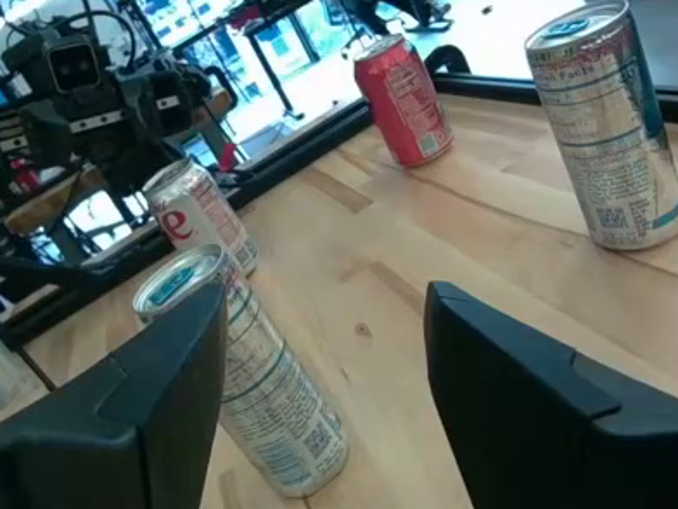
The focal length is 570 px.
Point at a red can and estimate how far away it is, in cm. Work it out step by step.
Position in the image: (391, 73)
Edge pixels: (377, 42), (428, 159)
Span in pixels = √((428 − 377)² + (159 − 42)²) = 128 px
Actual span ≈ 12.5 cm
Distance = focal length × actual span ÷ span in pixels = 570 × 12.5 ÷ 128 = 55.7 cm
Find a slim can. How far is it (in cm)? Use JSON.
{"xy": [587, 61], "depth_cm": 28.1}
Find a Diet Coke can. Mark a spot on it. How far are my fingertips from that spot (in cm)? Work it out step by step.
Where the fingertips would meet: at (342, 315), depth ≈ 10.9 cm
Diet Coke can: at (191, 210), depth ≈ 51.3 cm
Forward = object depth − fingertip depth = 51.3 − 10.9 = 40.4 cm
Right of the fingertips ≈ -9.8 cm
Down from the fingertips ≈ -2.7 cm
Distance = √(forward² + right² + down²) = √(40.4² + (-9.8)² + (-2.7)²) = 41.7 cm
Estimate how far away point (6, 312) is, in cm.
75.3
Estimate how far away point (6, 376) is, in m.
0.515
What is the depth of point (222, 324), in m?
0.097
